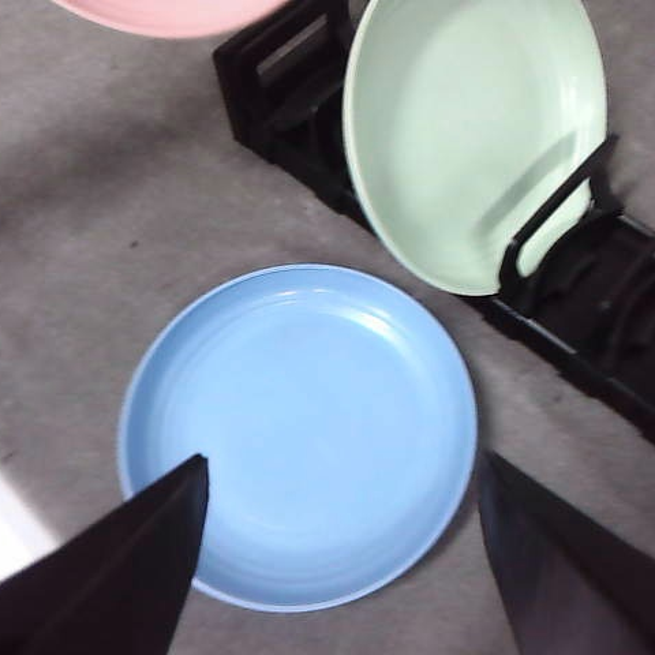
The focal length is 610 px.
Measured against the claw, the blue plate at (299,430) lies left.
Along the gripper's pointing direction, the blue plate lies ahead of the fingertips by 8.3 inches.
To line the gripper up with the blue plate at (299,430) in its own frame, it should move 1.0 inches to the left and 4.6 inches down.
